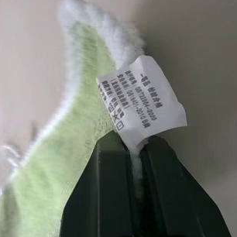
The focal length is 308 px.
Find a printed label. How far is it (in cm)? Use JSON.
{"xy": [142, 100], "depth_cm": 8.3}
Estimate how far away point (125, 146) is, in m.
0.080
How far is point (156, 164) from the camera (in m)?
0.072
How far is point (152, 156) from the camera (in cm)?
7.3
